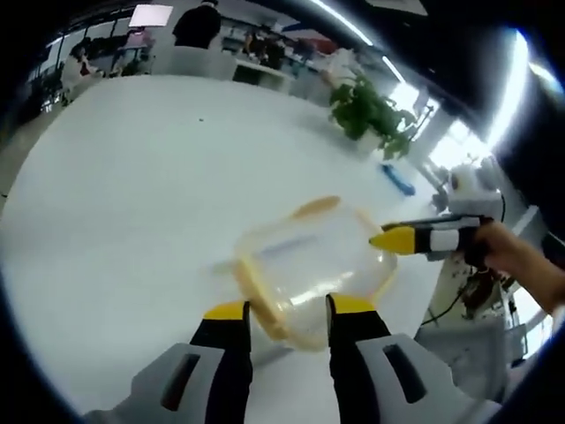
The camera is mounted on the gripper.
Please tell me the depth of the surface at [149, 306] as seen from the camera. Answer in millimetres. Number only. 130
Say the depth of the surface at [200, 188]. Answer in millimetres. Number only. 262
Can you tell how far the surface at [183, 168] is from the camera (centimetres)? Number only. 27.3
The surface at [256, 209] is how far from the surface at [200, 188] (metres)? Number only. 0.093
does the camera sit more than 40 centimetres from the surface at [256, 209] no
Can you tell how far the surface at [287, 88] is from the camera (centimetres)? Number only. 242.9
